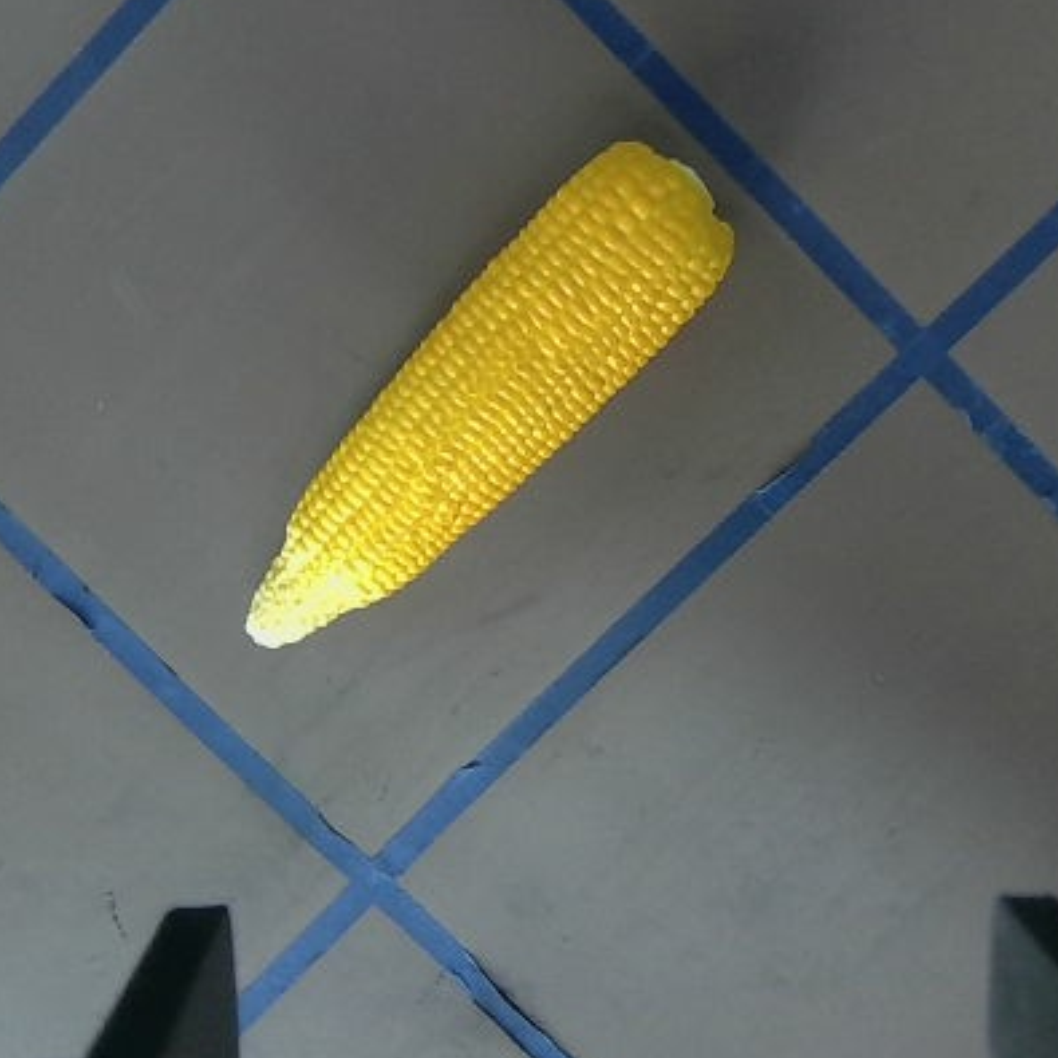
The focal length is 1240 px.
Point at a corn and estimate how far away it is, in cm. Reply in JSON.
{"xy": [620, 258], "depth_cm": 32.7}
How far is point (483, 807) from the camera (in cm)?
39.6
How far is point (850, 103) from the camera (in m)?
0.363
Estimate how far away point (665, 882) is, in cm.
39.6
